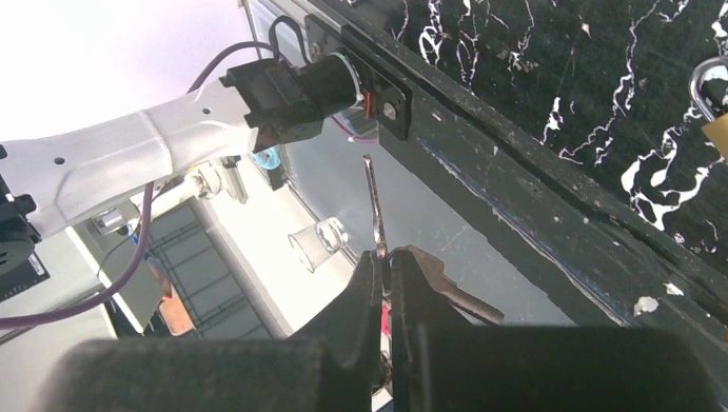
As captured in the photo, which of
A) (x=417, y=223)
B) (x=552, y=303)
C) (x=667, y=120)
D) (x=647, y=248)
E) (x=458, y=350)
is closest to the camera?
(x=458, y=350)

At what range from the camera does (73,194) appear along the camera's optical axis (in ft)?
1.212

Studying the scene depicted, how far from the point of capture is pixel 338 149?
70.1 cm

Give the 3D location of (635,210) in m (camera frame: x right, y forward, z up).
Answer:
(0.180, 0.288, -0.003)

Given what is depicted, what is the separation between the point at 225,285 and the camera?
2581 millimetres

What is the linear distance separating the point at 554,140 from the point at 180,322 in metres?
2.443

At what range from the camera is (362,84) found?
19.99 inches

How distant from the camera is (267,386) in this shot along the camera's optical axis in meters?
0.032

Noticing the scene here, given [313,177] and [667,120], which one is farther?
[313,177]

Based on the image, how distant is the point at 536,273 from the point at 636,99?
0.688 feet

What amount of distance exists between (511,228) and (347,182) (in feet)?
1.232

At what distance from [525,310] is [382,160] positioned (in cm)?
25.0

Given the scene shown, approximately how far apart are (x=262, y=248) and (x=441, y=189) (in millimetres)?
2201

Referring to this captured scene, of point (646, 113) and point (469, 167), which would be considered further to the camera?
point (469, 167)

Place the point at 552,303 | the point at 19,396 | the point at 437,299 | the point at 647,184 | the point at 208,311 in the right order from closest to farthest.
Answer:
1. the point at 437,299
2. the point at 647,184
3. the point at 552,303
4. the point at 208,311
5. the point at 19,396

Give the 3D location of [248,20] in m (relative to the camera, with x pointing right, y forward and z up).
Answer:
(-0.190, 0.762, 0.306)

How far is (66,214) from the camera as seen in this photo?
373 mm

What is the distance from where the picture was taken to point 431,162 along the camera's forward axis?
48.4cm

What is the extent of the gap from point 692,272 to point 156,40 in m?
0.729

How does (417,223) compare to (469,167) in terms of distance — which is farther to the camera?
(417,223)

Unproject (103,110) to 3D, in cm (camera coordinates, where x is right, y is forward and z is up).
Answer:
(-39.6, 72.1, 14.7)

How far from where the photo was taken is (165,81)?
0.751 m

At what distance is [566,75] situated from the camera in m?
0.283
